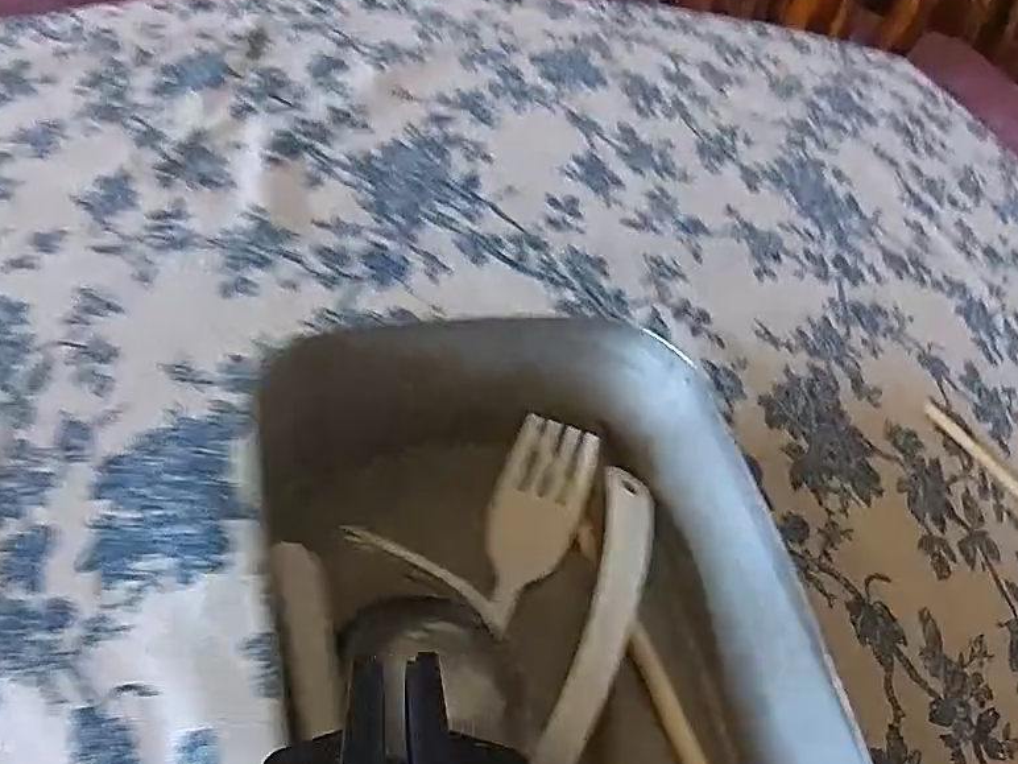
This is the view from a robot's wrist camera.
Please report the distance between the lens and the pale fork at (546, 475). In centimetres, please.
23.6

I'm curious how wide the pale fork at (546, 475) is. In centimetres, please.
2.6

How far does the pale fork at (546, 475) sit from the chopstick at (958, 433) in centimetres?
19.9

